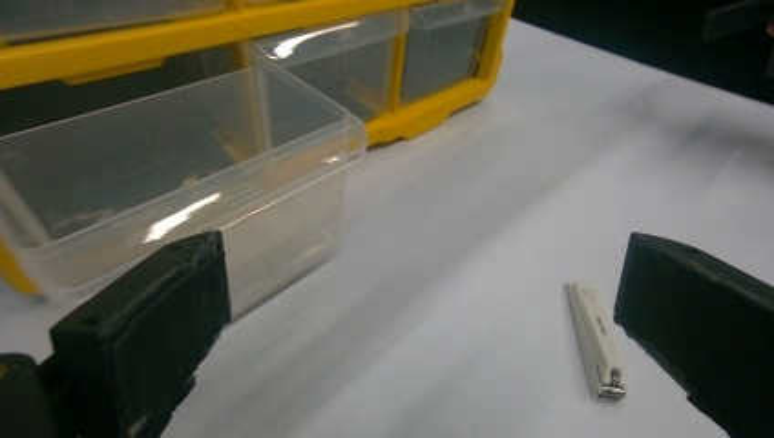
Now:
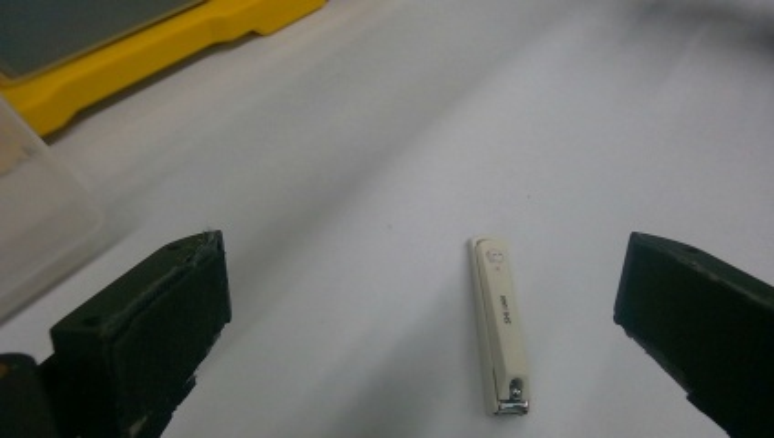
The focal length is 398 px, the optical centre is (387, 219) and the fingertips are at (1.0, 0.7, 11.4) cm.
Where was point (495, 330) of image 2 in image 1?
[595, 338]
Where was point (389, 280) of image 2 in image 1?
[510, 304]
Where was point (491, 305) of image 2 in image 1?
[590, 322]
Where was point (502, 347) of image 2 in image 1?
[602, 348]
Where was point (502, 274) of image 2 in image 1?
[596, 305]
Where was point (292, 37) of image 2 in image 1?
[425, 141]
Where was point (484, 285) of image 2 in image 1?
[583, 310]
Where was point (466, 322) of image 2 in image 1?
[570, 336]
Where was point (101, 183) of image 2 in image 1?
[312, 225]
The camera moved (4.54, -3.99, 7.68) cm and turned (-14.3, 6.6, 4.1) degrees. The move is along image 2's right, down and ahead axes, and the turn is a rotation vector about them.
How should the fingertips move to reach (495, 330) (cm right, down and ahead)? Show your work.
In image 1: (595, 338)
Lens distortion: small
With the camera's turn undone = (595, 338) rotated by (14.3, -6.6, -4.1) degrees = (537, 220)
Shift in y = 220 − 330 = -110 px
Pixels from centre = 220 − 219 = 1 px
Depth = (focal length × move down − pixels from centre × move ahead) ÷ shift = (398 × (-3.99) − 1 × 7.68) ÷ (-110) = (-1588.02 − 7.68) ÷ (-110) = -1595.7 ÷ (-110) = 14.5 cm
Right of the camera = (x − centre x) × depth ÷ focal length = (495 − 387) × 14.5 ÷ 398 = 3.9 cm
Down from the camera = (y − centre y) × depth ÷ focal length = (330 − 219) × 14.5 ÷ 398 = 4.0 cm
From the fingertips = (right, down, depth) − fingertips = (3.9, 4.0, 14.5) − (1.0, 0.7, 11.4) = (2.9, 3.3, 3.1) cm
Between the fingers? no
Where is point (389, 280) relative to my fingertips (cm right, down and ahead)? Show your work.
In image 1: (510, 304)
Lens distortion: small
With the camera's turn undone = (510, 304) rotated by (14.3, -6.6, -4.1) degrees = (461, 195)
Shift in y = 195 − 280 = -85 px
Pixels from centre = 195 − 219 = -24 px
Depth = (focal length × move down − pixels from centre × move ahead) ÷ shift = (398 × (-3.99) − (-24) × 7.68) ÷ (-85) = (-1588.02 − (-184.32)) ÷ (-85) = -1403.7 ÷ (-85) = 16.5 cm
Right of the camera = (x − centre x) × depth ÷ focal length = (389 − 387) × 16.5 ÷ 398 = 0.1 cm
Down from the camera = (y − centre y) × depth ÷ focal length = (280 − 219) × 16.5 ÷ 398 = 2.5 cm
From the fingertips = (right, down, depth) − fingertips = (0.1, 2.5, 16.5) − (1.0, 0.7, 11.4) = (-0.9, 1.8, 5.1) cm
Between the fingers? no
